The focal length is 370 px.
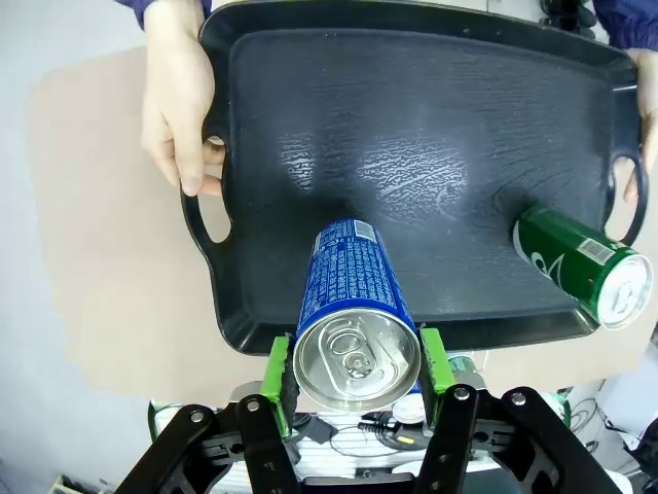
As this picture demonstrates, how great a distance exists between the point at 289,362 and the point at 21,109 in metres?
1.954

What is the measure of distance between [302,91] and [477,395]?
0.826ft

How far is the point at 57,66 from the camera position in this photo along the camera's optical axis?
117.5cm

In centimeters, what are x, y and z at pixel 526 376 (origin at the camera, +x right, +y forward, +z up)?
(36.3, 59.0, -22.7)

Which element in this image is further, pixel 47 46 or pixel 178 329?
pixel 47 46

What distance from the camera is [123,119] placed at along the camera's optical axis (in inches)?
17.51

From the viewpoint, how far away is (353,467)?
0.876m

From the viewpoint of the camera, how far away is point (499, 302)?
0.332 meters

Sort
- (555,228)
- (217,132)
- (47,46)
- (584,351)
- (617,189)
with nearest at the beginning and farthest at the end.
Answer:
(555,228)
(217,132)
(617,189)
(584,351)
(47,46)

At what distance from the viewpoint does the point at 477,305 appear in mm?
334

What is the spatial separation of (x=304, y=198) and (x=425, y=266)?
0.121 meters

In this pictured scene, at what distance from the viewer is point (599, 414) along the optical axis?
1.718m

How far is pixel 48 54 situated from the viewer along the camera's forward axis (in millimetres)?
1149

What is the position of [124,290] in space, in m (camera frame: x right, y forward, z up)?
(-0.329, 0.538, -0.063)

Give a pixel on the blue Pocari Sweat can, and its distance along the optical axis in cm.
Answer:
[355, 310], 14.0 cm

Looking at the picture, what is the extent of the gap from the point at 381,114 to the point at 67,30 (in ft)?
5.511

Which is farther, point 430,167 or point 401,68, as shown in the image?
point 430,167

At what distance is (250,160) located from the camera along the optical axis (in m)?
0.297
